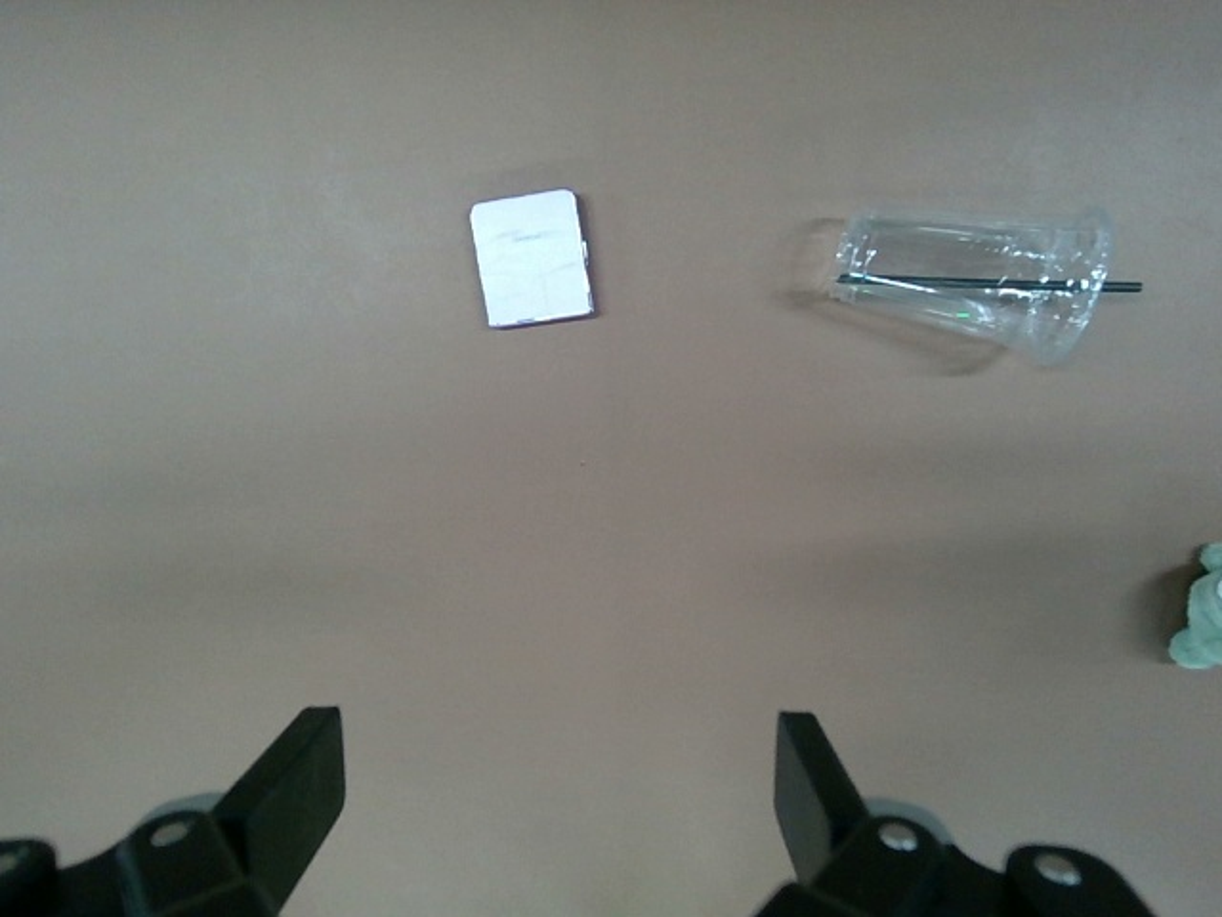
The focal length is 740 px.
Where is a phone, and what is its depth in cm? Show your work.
Location: (531, 258)
Endpoints: (522, 195), (541, 323)
Size in the image = √((541 − 522)² + (323 − 195)²) = 129 px
Real size ≈ 9.0 cm
Distance from the camera = focal length × real size ÷ size in the image = 740 × 9.0 ÷ 129 = 51.6 cm
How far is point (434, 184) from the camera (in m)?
0.522
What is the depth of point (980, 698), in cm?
57.0
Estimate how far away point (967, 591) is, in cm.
55.3
